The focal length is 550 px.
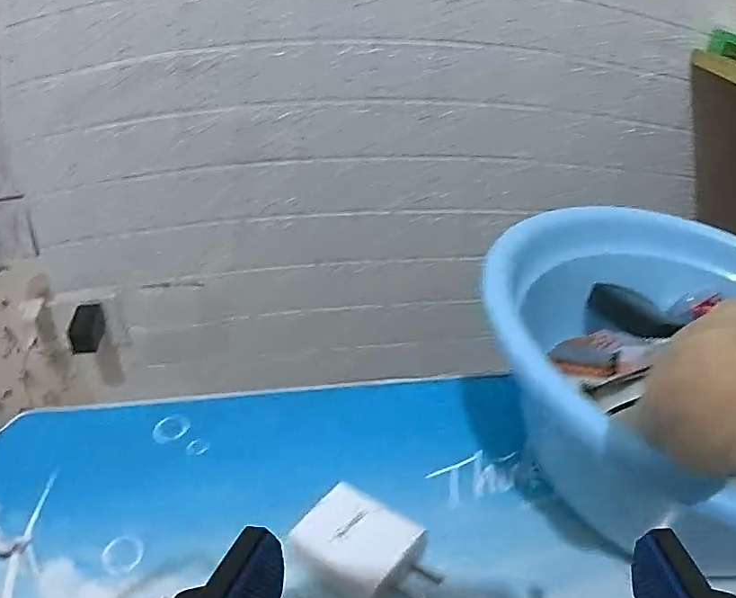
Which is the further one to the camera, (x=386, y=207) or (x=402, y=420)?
(x=386, y=207)

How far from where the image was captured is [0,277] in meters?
0.681

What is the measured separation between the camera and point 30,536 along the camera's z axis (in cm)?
22.5

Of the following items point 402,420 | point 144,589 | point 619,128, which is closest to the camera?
point 144,589

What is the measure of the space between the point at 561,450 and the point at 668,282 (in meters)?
0.176

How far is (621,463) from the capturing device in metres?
0.155

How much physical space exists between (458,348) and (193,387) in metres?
0.429

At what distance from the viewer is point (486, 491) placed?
256mm

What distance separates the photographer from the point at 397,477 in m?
0.264

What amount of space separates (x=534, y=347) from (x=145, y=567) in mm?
195

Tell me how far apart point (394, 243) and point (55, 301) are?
49.7 cm

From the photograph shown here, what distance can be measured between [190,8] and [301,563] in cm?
57.7

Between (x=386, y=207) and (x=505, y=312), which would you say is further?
(x=386, y=207)

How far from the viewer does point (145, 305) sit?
2.457ft

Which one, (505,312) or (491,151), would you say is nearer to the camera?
(505,312)

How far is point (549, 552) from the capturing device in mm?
224

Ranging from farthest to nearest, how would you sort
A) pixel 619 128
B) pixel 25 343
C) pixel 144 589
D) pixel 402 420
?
pixel 25 343 > pixel 619 128 > pixel 402 420 > pixel 144 589

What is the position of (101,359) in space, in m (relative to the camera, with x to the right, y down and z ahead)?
(-0.416, 0.077, 0.787)

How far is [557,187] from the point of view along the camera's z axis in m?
0.731

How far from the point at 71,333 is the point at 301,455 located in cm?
55.1

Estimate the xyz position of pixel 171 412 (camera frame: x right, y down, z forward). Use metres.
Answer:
(-0.115, 0.061, 0.301)

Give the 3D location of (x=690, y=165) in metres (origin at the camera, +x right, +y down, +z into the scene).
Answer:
(0.476, -0.222, 0.722)

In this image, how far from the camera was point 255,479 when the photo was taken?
0.262 m
